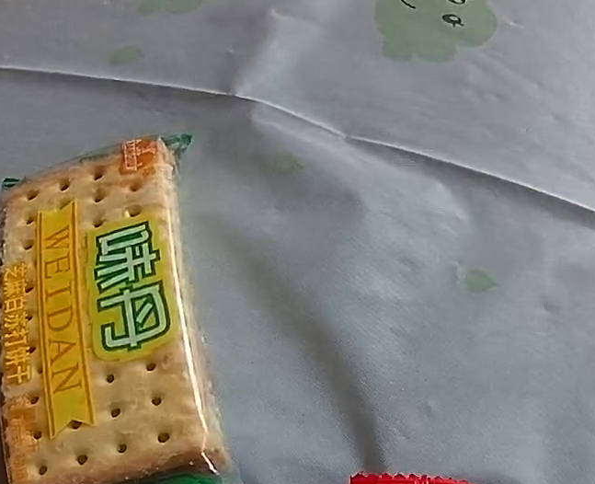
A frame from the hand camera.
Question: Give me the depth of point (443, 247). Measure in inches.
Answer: 5.9 in

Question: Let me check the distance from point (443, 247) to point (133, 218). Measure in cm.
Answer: 8.1 cm

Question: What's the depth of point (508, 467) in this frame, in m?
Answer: 0.118 m

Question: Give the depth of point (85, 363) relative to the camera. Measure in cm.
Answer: 11.7 cm

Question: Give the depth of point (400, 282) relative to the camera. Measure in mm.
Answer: 144 mm

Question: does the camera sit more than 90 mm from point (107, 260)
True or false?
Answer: true

